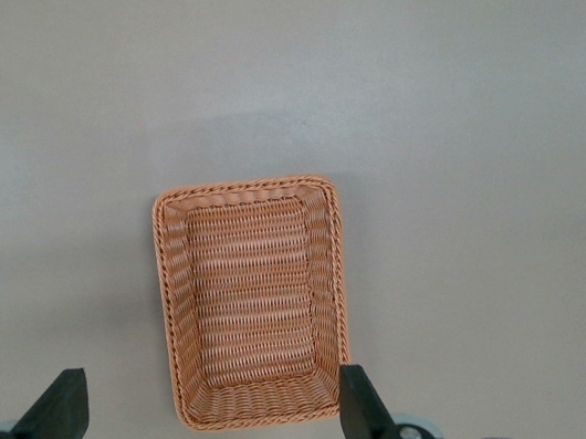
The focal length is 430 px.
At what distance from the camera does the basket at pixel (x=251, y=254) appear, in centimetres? Estimated at 62.5 cm.
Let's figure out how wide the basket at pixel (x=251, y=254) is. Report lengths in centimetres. It measures about 24.3 cm.
